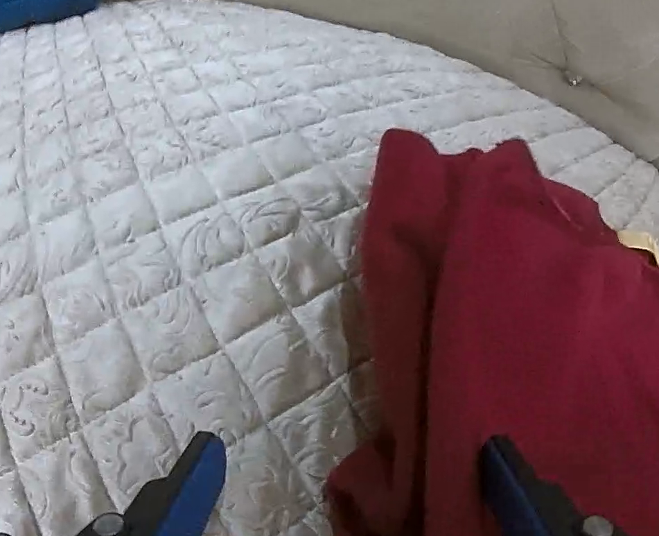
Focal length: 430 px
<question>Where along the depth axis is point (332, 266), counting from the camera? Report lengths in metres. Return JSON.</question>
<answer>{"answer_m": 0.188}</answer>
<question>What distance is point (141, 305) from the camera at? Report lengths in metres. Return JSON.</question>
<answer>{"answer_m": 0.158}</answer>
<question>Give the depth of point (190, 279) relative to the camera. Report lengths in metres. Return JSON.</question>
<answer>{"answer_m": 0.170}</answer>
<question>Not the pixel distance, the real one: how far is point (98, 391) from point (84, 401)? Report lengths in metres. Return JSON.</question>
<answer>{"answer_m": 0.006}</answer>
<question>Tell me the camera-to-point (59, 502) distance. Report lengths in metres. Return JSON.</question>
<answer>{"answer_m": 0.105}</answer>
